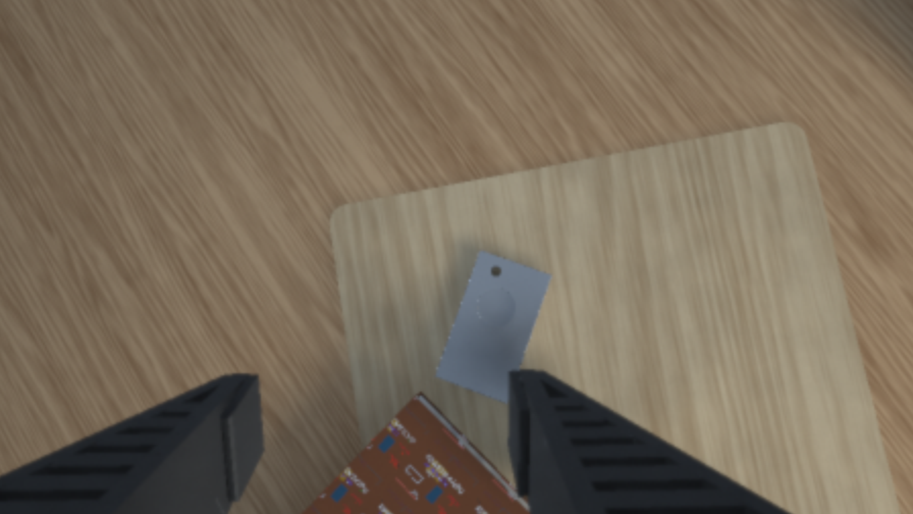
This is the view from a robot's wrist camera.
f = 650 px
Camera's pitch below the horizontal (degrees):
82
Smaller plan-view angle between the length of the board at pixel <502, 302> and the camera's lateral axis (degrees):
70
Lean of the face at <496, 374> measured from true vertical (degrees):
90
